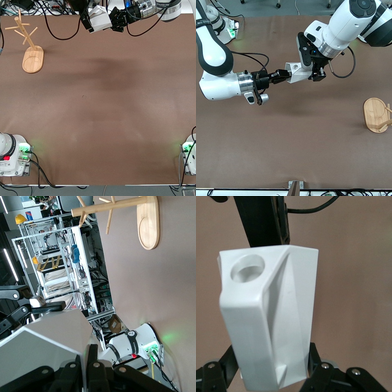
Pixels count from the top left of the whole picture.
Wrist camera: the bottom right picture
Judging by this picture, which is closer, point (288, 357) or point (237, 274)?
point (237, 274)

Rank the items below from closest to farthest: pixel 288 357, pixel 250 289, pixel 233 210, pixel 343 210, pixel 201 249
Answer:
1. pixel 250 289
2. pixel 288 357
3. pixel 201 249
4. pixel 233 210
5. pixel 343 210

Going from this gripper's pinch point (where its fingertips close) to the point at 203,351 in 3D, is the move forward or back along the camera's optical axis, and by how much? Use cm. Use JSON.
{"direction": "forward", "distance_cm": 33.1}

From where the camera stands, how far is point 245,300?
0.078m

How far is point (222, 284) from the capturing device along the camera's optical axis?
8.5 cm

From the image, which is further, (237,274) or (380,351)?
(380,351)

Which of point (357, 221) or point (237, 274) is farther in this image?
point (357, 221)

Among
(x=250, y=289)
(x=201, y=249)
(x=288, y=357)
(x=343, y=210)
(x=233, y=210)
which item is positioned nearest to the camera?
(x=250, y=289)

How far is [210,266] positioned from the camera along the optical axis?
1.772ft

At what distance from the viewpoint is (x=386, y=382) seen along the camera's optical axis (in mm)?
562

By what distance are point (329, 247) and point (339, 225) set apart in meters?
0.104

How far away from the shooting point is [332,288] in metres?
0.590

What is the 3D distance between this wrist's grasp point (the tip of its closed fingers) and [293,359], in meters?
0.047

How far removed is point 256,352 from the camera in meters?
0.095

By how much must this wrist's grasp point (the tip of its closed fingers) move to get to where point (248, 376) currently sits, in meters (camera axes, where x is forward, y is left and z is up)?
(-0.058, 0.009, 0.008)

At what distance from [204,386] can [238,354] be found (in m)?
0.024

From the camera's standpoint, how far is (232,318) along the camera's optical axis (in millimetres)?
82

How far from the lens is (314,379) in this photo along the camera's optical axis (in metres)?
0.094

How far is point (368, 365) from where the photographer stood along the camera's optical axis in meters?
0.563

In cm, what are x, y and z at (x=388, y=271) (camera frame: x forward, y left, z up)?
(63.3, -36.1, 8.6)

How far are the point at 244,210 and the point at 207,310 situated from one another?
1.595 feet

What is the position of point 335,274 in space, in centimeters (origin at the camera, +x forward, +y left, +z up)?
(60.1, -15.4, 7.3)

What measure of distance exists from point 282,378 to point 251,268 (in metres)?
0.084

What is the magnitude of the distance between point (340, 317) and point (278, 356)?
497 millimetres

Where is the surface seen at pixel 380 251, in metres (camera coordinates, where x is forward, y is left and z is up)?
(0.643, -0.337, 0.166)

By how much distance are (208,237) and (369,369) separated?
740mm

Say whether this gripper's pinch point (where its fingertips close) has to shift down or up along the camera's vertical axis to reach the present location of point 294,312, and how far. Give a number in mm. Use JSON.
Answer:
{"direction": "up", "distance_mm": 51}
